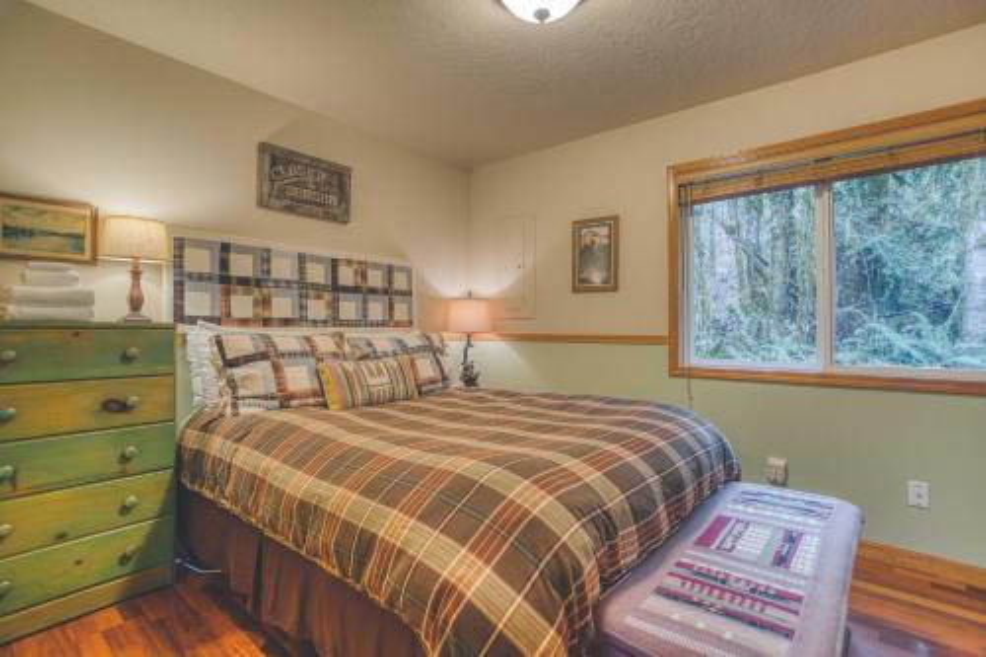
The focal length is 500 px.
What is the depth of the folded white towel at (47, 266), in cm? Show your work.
Edges: (26, 265), (74, 267)
Physical size: about 17.5 cm
Size in the image = sqrt((74 - 26)^2 + (267 - 265)^2) = 48 px
Depth = focal length * physical size / size in the image = 500 * 17.5 / 48 = 182.3 cm
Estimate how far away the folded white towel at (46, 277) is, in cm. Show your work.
Edges: (20, 277), (79, 278)
Physical size: about 21.1 cm
Size in the image = sqrt((79 - 20)^2 + (278 - 277)^2) = 59 px
Depth = focal length * physical size / size in the image = 500 * 21.1 / 59 = 178.8 cm
